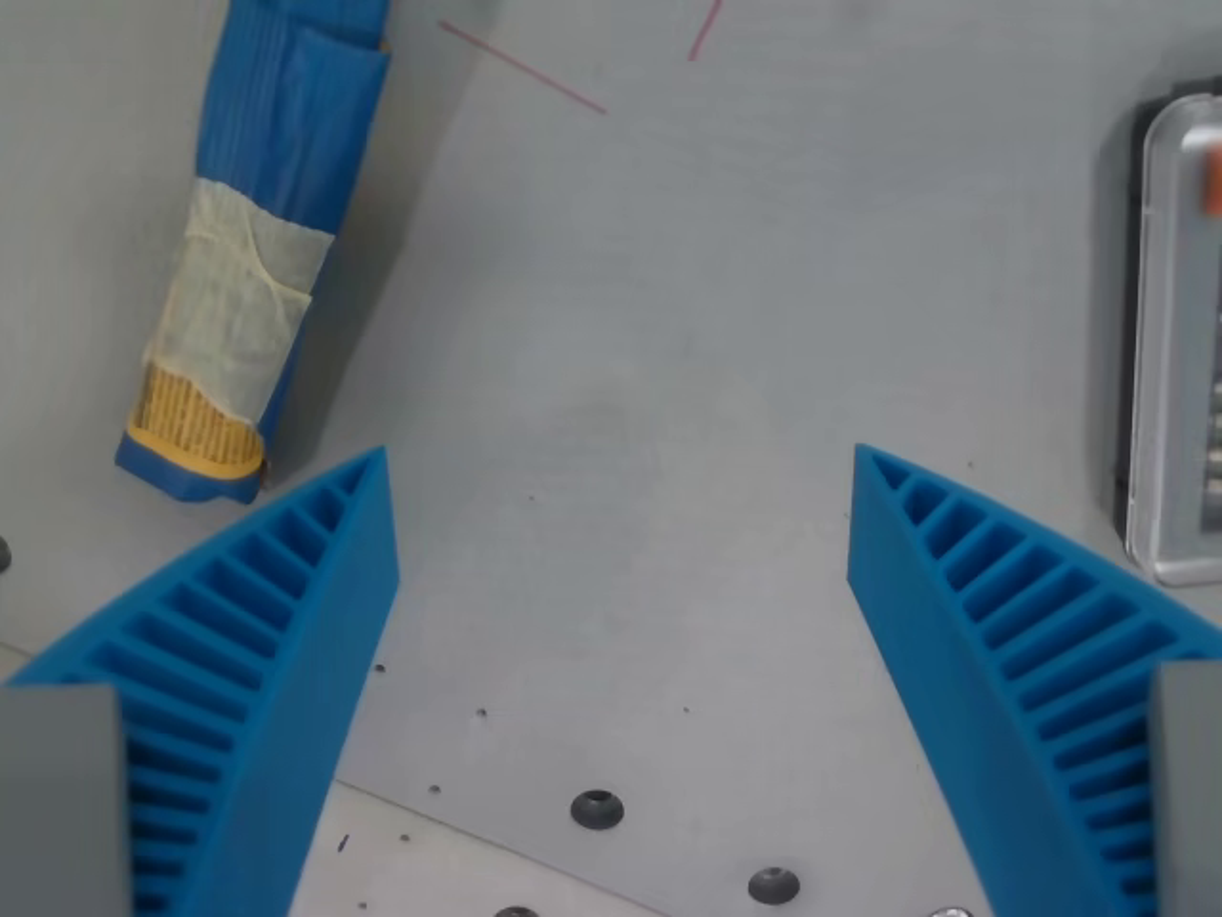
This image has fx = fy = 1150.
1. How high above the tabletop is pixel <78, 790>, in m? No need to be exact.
It's 0.23 m up.
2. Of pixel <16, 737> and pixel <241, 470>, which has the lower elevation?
It's pixel <241, 470>.
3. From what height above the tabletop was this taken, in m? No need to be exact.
It's 0.30 m up.
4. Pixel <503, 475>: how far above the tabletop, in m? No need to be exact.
It's 0.00 m up.
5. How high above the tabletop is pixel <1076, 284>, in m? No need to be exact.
Its height is 0.00 m.
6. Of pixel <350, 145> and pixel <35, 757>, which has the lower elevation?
Pixel <350, 145> is lower.
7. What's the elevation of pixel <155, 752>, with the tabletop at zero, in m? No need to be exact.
It's 0.23 m up.
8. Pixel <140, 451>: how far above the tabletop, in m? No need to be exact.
Its height is 0.02 m.
